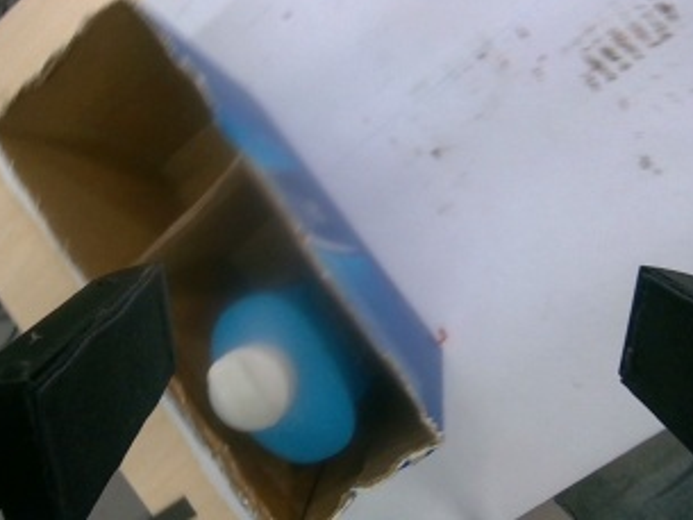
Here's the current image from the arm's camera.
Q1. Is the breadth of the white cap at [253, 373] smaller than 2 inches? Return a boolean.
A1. true

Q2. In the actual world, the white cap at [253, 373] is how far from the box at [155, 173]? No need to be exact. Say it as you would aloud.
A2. ten inches

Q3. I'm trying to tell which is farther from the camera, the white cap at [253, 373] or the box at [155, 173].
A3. the box

